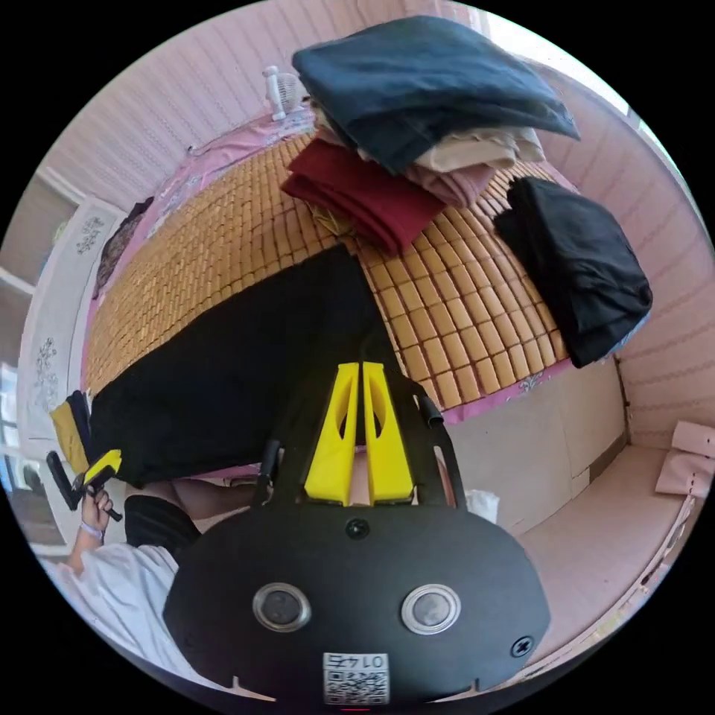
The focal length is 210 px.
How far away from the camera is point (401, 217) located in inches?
8.85

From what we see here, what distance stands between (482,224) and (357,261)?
0.714 feet

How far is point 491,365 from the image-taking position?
22.8 cm

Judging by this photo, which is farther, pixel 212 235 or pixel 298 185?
pixel 212 235

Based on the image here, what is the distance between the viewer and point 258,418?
0.269 metres

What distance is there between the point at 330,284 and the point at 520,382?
0.303m

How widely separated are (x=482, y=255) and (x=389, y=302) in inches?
6.32

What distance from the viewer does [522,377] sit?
21.8 cm

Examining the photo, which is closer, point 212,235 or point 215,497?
point 212,235

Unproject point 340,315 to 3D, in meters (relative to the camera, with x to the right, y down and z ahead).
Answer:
(-0.025, -0.064, 0.269)

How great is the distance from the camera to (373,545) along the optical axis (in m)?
0.040

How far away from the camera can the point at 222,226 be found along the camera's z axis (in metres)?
0.378

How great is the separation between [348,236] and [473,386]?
282 mm

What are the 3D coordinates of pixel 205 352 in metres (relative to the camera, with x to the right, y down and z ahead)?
(-0.268, -0.020, 0.307)

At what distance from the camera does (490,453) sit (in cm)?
68.8

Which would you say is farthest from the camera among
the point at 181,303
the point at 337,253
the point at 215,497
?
the point at 215,497

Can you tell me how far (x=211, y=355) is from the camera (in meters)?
0.302

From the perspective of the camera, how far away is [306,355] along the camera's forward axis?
0.883 ft

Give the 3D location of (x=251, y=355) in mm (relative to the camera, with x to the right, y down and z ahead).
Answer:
(-161, -12, 286)

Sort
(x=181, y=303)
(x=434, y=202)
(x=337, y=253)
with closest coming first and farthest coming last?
(x=434, y=202), (x=337, y=253), (x=181, y=303)

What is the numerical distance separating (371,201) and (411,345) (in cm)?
19.1

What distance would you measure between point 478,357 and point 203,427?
427 mm
